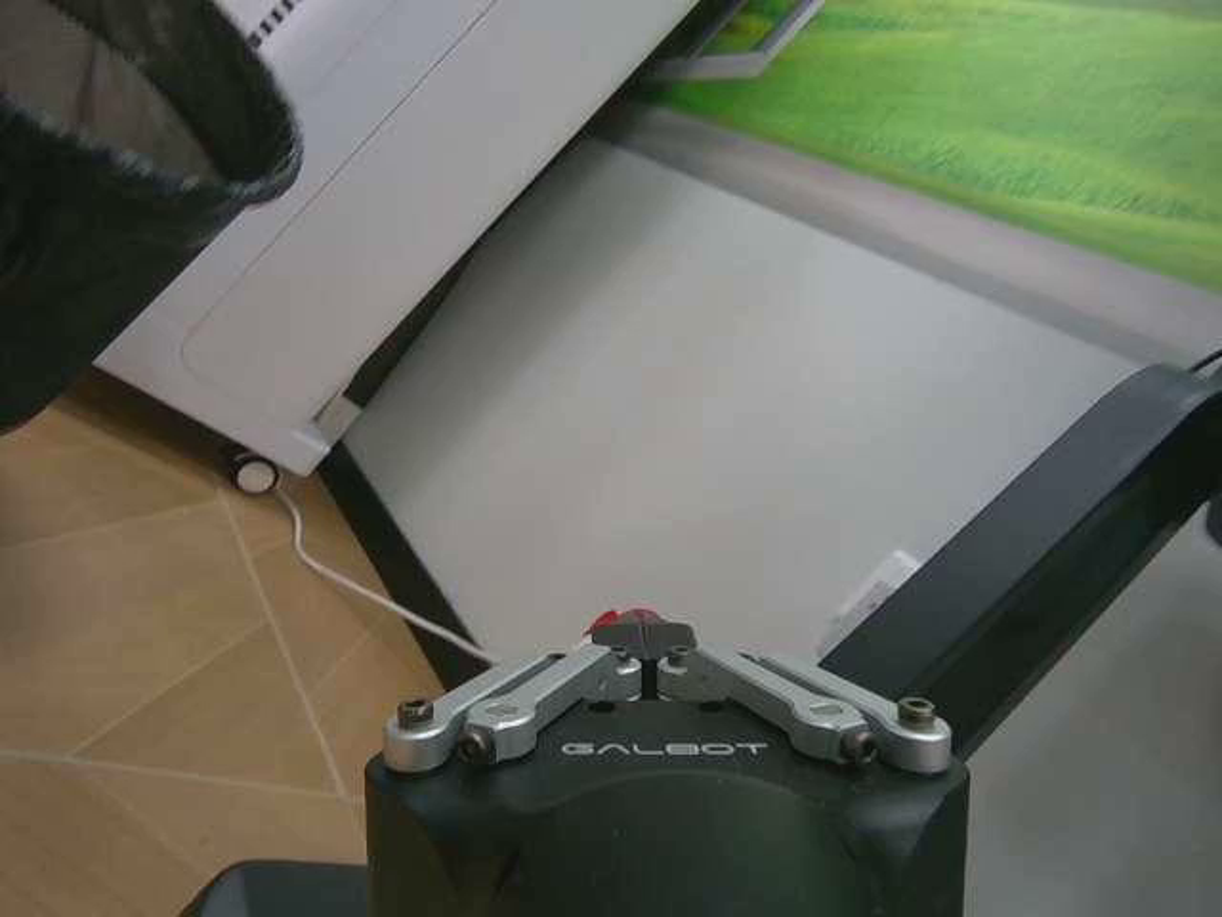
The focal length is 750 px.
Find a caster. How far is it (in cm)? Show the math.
Location: (256, 476)
Edges: (226, 460), (273, 484)
Span in pixels = √((273 − 226)² + (484 − 460)²) = 53 px
Physical span ≈ 5.9 cm
Distance = focal length × physical span / span in pixels = 750 × 5.9 / 53 = 83.5 cm
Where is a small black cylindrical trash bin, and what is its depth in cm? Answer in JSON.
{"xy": [146, 125], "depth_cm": 47.1}
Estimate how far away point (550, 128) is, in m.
0.83
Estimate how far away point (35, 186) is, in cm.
31.2
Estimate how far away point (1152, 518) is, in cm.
45.2
